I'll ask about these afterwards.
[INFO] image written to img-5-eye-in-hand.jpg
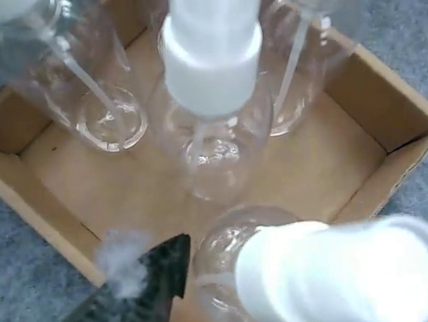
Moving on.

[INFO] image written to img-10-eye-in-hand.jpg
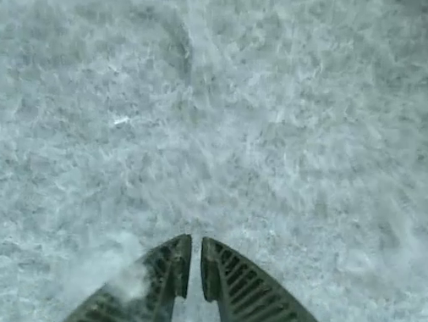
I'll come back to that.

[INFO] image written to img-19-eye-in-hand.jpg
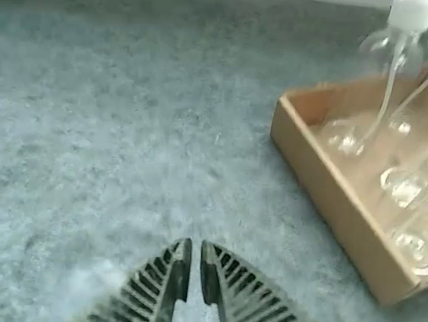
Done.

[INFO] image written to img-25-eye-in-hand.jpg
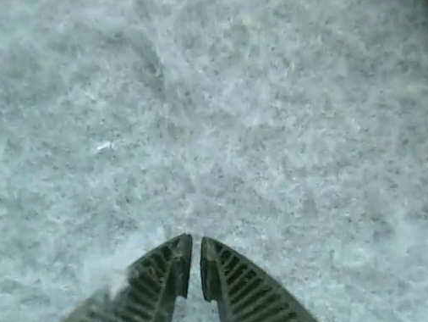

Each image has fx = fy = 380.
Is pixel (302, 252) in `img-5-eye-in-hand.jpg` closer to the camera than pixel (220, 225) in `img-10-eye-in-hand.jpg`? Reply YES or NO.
YES

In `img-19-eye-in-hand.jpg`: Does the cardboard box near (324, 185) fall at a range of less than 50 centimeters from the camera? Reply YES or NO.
YES

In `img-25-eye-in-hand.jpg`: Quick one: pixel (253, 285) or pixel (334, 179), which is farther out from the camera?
Pixel (334, 179)

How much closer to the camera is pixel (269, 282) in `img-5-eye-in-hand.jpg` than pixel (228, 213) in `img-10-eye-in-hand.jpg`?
6.6 centimeters

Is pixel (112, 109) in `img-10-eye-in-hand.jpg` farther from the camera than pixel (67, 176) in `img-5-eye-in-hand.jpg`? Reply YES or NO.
NO

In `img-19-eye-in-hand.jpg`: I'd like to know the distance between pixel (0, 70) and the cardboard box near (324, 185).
27.4 centimeters

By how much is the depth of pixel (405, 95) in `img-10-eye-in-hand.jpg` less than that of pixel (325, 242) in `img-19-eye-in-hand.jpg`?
10.6 centimeters

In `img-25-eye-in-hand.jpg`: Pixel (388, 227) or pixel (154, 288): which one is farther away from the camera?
Pixel (388, 227)

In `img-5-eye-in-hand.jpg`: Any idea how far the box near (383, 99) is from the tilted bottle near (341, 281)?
14.8 centimeters

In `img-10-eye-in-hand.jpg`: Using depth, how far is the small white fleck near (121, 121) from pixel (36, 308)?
7.0 centimeters

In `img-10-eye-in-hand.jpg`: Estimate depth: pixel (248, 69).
14.3 centimeters

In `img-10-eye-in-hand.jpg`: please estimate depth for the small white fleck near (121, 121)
14.0 centimeters

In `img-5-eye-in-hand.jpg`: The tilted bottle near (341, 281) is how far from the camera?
5.4 centimeters

